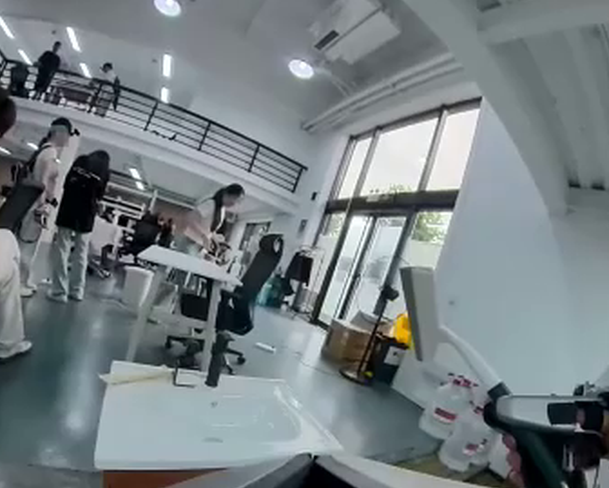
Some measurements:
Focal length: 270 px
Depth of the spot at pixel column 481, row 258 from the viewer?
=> 275.2 centimetres
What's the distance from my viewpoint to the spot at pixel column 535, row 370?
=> 180.7 centimetres
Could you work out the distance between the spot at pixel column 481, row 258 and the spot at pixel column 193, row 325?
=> 292.1 centimetres
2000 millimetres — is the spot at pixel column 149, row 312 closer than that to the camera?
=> yes
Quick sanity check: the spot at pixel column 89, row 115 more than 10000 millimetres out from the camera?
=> no
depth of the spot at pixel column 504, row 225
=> 265.9 centimetres
